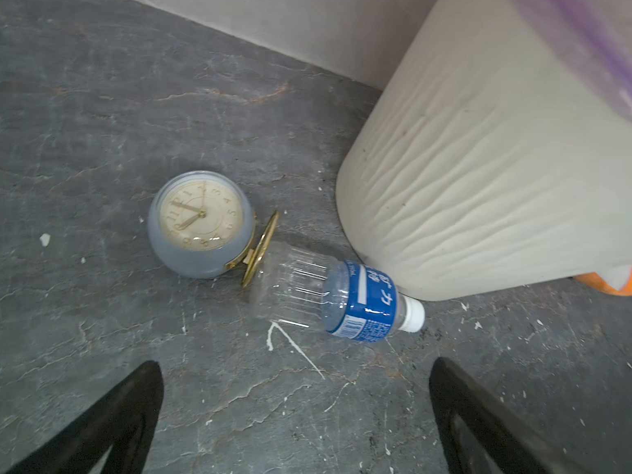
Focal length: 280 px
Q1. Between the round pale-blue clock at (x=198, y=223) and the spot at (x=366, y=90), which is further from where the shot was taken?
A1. The spot at (x=366, y=90).

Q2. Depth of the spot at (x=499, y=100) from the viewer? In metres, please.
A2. 0.15 metres.

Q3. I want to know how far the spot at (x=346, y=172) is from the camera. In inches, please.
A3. 13 inches.

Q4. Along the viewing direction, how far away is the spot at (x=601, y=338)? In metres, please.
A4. 0.43 metres.

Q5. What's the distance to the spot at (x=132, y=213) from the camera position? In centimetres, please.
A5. 25 centimetres.

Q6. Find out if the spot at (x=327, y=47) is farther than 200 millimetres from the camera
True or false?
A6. True.

